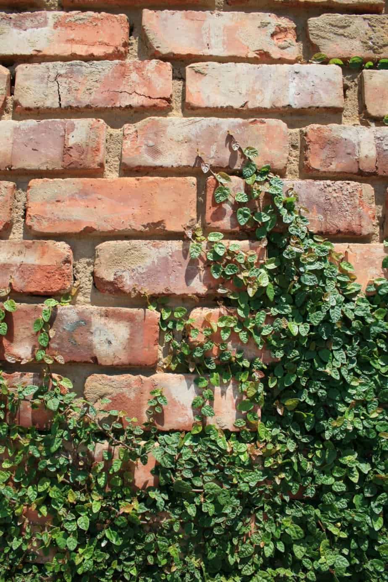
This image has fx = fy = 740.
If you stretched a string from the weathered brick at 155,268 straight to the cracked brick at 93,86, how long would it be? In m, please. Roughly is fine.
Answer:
about 0.26 m
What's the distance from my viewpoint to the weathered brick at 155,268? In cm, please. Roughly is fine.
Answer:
about 97 cm
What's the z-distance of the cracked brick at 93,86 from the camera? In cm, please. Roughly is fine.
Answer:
about 100 cm
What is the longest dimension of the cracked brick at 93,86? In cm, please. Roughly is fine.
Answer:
about 21 cm
